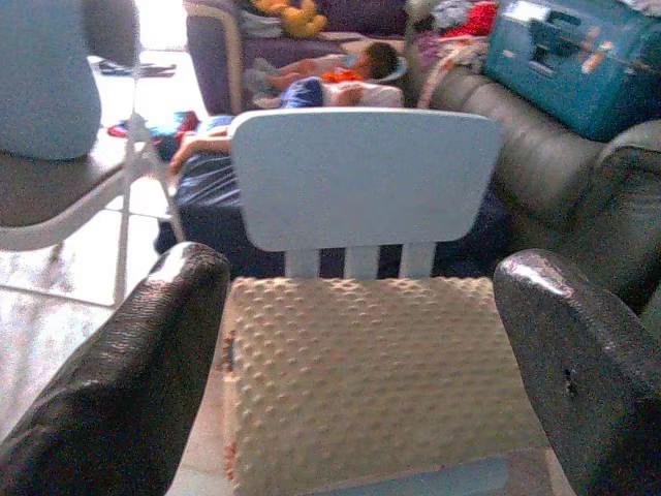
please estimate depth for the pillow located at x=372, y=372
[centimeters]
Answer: About 49.2 centimeters.
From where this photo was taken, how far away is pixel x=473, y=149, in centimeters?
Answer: About 57.6 centimeters.
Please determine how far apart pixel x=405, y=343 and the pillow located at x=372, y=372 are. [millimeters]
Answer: About 64 millimeters.
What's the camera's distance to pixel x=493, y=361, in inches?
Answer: About 20.9 inches.
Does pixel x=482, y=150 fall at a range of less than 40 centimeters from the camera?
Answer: No.
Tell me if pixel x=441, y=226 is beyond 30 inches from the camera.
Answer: No.
